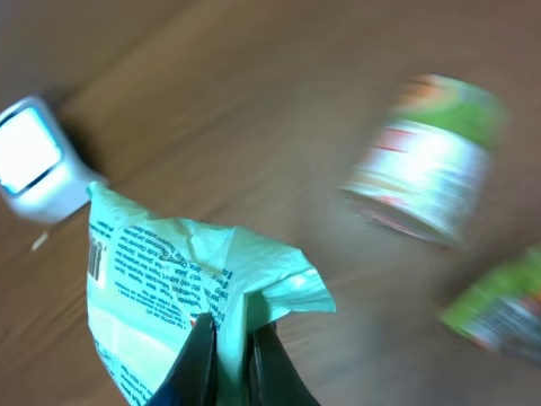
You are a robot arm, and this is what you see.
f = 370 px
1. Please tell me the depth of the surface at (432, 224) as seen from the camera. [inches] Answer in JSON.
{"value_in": 10.9}
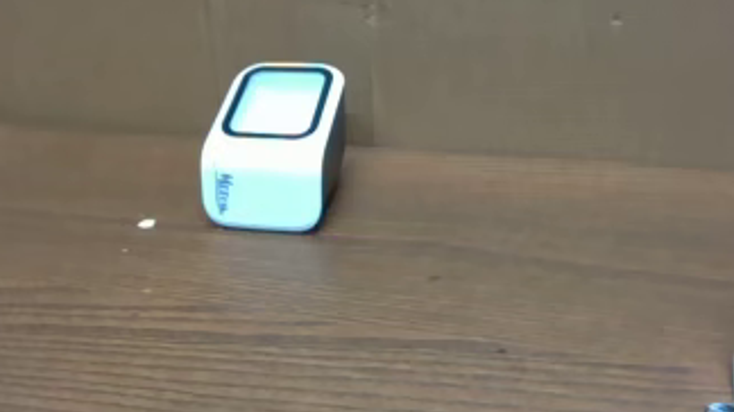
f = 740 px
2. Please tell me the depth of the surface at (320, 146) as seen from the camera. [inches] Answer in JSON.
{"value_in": 19.9}
